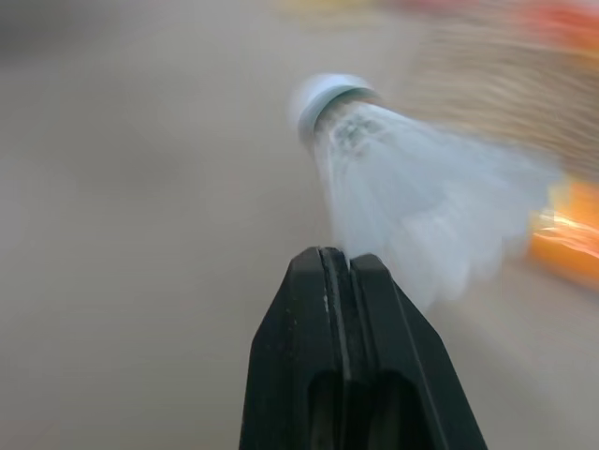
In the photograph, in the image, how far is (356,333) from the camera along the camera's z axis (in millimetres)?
62

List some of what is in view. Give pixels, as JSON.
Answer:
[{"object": "shuttlecock", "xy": [411, 196]}]

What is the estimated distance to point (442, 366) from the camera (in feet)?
0.195

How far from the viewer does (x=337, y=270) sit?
0.075 m

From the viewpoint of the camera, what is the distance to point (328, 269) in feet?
0.248

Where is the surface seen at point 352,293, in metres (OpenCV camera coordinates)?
(0.010, 0.013, 0.069)

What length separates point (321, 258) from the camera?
8.0 cm

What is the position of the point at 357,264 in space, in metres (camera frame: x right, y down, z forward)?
(0.012, 0.008, 0.076)

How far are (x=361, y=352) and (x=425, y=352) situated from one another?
1.1 cm

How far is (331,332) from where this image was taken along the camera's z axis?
6.2 cm

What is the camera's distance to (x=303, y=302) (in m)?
0.066

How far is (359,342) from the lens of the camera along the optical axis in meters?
0.061
